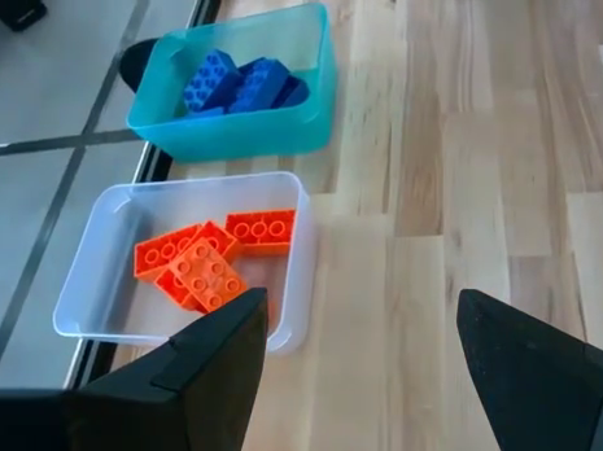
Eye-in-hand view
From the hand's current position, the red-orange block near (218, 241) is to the left.
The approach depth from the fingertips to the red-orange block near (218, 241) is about 20.4 cm.
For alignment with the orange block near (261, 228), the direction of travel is left.
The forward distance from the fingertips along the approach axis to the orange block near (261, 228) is 22.8 cm.
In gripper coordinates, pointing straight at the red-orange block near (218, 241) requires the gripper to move down.
